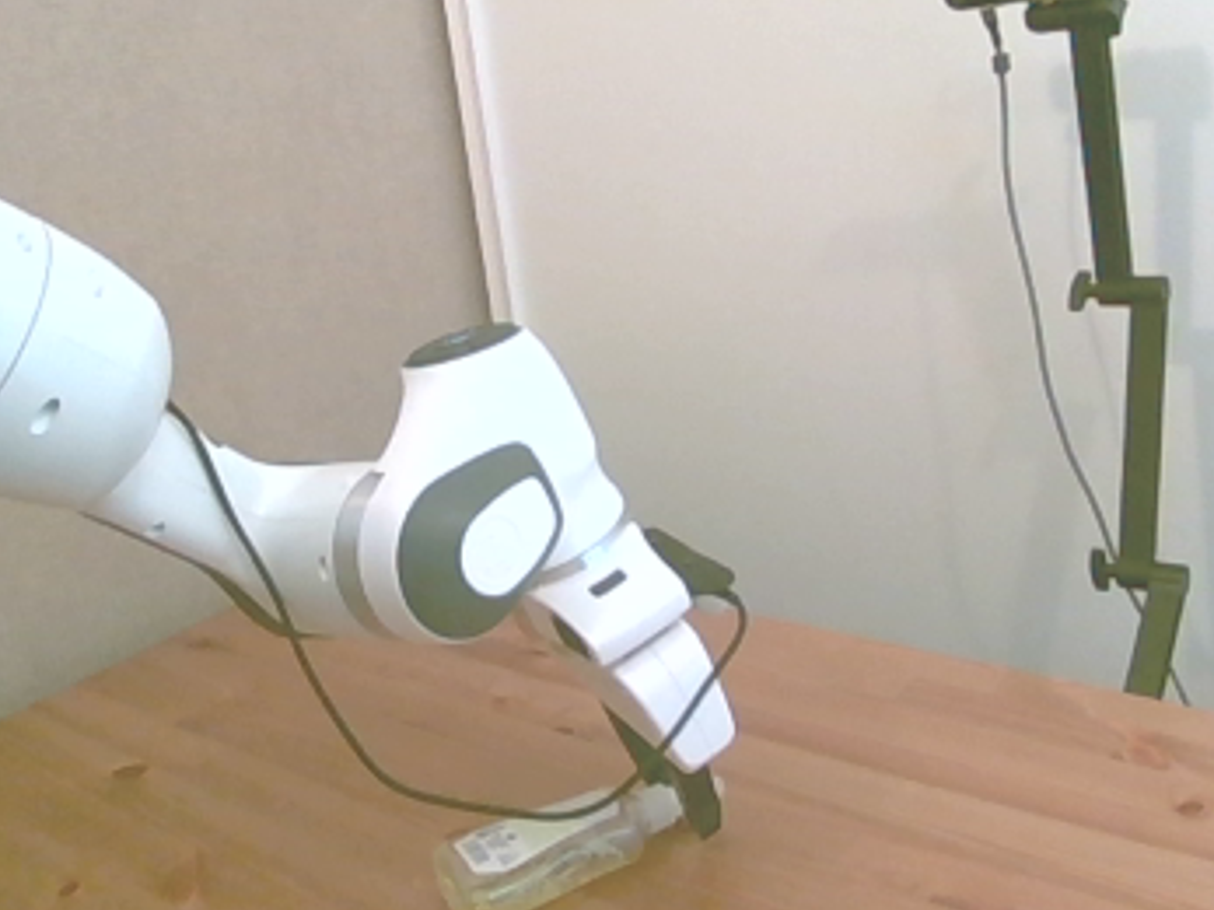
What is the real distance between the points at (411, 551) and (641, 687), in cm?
15.4
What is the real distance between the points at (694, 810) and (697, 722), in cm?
11.3
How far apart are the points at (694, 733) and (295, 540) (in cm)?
23.5
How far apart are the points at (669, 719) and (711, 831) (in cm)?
14.4
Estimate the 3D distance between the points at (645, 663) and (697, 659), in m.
0.029
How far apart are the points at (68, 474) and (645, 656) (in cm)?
32.4
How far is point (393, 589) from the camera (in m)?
0.673
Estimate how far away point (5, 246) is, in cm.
51.3
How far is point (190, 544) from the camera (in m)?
0.704
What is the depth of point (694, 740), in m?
0.743
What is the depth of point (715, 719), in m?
0.746
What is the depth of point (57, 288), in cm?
52.2
